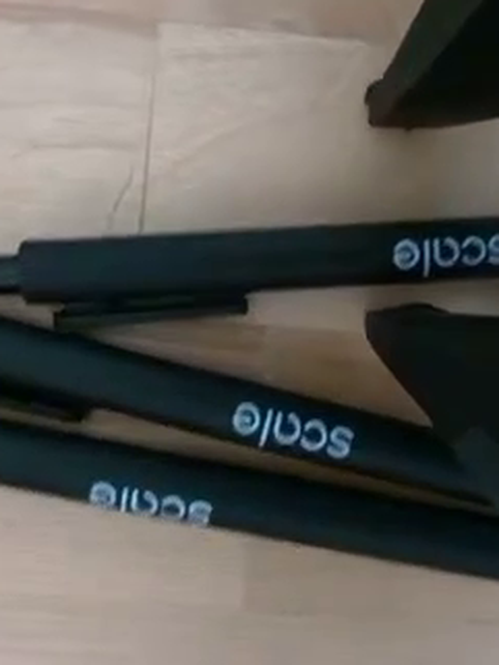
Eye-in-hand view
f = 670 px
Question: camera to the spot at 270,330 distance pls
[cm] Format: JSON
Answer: {"value_cm": 9.5}

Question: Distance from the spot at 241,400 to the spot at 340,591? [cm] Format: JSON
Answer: {"value_cm": 3.3}

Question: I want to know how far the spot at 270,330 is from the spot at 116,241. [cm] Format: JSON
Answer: {"value_cm": 2.4}

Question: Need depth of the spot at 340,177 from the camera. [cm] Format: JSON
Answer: {"value_cm": 9.3}

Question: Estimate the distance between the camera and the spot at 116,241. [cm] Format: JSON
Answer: {"value_cm": 9.0}

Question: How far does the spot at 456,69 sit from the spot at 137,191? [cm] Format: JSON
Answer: {"value_cm": 4.5}

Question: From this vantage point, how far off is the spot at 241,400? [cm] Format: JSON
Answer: {"value_cm": 9.1}

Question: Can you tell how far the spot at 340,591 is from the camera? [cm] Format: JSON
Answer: {"value_cm": 9.9}

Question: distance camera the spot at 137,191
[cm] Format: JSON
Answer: {"value_cm": 9.4}

